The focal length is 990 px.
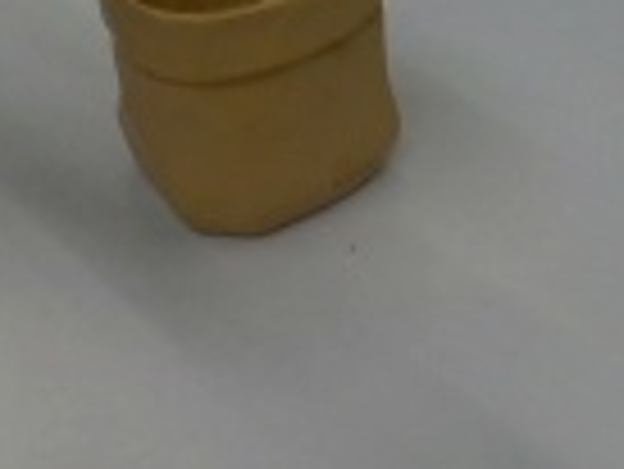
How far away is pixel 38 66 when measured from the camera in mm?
367

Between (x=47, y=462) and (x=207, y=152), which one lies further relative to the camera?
(x=207, y=152)

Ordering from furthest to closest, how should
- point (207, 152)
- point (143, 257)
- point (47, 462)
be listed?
point (143, 257) > point (207, 152) > point (47, 462)

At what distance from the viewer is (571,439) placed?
25.1 centimetres

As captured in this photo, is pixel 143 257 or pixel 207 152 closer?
pixel 207 152

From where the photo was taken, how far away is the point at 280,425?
25.4 centimetres

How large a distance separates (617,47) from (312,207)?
135mm

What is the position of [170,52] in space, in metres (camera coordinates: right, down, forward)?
(-0.036, -0.045, 0.254)

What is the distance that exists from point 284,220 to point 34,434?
98mm

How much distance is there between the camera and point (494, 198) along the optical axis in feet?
1.025

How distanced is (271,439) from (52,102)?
0.163 meters

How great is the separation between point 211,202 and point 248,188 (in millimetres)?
12

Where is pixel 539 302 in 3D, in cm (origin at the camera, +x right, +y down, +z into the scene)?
(6.2, 2.0, 28.3)

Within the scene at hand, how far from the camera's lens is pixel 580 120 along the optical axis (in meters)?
0.338

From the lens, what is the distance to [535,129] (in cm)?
33.5

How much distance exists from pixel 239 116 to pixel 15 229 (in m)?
0.088

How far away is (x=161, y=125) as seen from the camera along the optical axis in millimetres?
276

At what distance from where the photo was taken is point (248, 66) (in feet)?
0.845

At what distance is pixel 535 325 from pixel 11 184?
6.70 inches

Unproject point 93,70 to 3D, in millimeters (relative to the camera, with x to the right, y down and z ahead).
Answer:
(-80, -59, 363)

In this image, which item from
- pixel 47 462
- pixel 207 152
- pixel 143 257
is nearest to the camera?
pixel 47 462

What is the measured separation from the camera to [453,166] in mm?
324
